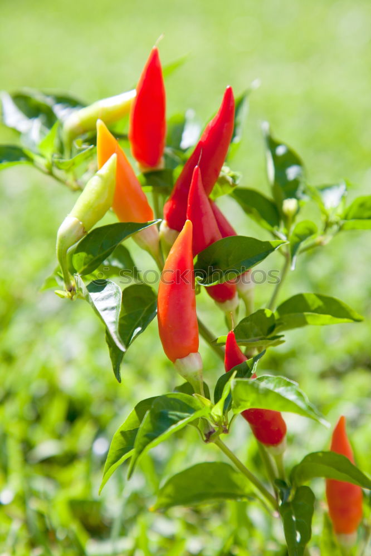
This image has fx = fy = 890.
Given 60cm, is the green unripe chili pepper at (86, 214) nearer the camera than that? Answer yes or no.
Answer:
Yes
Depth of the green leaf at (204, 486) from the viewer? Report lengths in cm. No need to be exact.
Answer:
34
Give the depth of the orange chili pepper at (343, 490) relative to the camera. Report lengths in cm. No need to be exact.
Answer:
35
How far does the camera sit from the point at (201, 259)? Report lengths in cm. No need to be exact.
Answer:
30
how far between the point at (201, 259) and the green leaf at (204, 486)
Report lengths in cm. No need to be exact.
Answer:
10
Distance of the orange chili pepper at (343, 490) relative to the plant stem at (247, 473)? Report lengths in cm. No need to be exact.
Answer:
5
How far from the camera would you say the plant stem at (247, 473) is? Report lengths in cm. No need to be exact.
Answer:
32
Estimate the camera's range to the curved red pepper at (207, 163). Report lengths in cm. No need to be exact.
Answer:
30
